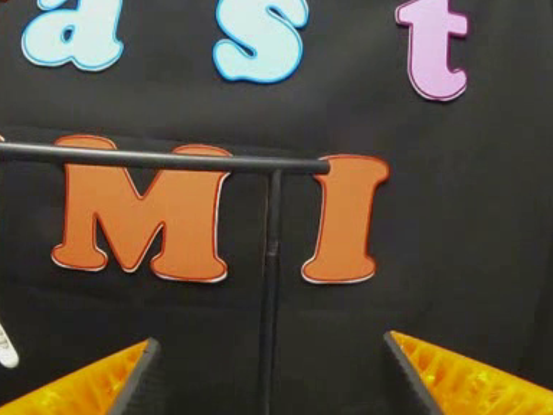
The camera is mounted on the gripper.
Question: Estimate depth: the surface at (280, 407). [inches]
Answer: Roughly 44 inches from the viewpoint.

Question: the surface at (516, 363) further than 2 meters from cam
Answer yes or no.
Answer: no

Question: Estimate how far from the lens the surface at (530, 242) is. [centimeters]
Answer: It's about 114 centimeters away.

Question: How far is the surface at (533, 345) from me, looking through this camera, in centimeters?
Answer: The camera is 119 centimeters from the surface at (533, 345).

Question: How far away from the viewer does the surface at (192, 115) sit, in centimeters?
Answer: About 97 centimeters.

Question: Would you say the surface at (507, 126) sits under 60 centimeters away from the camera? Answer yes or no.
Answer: no

